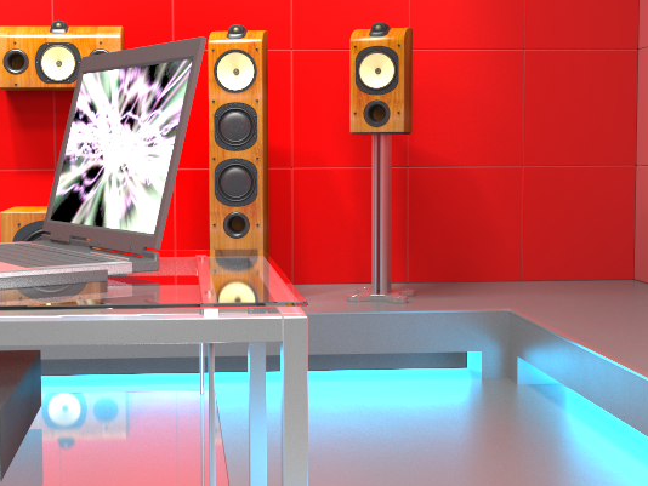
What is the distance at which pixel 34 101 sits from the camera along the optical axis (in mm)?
4404

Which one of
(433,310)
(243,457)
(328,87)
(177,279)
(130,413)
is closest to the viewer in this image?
(177,279)

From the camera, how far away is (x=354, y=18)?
456cm

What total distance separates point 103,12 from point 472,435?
7.80 feet

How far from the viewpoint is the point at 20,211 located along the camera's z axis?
387cm

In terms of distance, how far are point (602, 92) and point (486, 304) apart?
4.13 ft

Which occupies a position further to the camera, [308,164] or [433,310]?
[308,164]

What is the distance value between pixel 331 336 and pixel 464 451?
3.10 ft

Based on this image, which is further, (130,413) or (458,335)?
(458,335)

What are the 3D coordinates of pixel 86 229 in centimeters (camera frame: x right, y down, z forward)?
(-32, -2, 141)

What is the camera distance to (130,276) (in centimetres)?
126

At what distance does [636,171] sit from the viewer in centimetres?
478

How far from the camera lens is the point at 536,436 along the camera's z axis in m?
3.17

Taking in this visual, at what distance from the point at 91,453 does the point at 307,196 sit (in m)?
3.37

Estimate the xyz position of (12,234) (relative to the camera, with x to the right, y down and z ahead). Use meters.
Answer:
(-1.13, -0.03, 3.85)

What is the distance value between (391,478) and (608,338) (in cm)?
97

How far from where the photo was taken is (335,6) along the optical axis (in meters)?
4.54

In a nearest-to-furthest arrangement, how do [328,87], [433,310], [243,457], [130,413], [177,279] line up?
[177,279], [130,413], [243,457], [433,310], [328,87]

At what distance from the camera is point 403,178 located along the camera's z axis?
4644 millimetres

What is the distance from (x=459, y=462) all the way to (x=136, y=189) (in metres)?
1.81

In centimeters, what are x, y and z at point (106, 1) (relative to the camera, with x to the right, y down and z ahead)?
(-91, -101, 441)

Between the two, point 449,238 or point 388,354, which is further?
point 449,238

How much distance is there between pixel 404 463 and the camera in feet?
9.49
